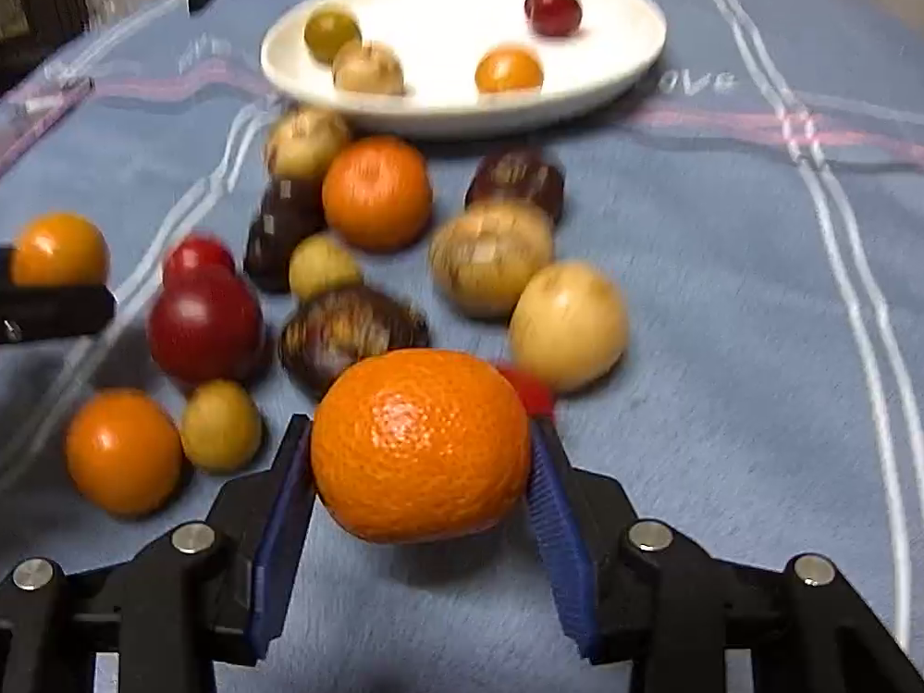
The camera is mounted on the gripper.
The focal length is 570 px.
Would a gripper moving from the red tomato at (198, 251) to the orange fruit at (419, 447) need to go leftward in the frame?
no
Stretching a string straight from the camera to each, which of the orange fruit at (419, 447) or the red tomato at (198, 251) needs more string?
the red tomato
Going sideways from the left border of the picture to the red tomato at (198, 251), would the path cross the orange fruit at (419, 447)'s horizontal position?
no
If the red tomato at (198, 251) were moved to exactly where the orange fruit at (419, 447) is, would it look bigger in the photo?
yes
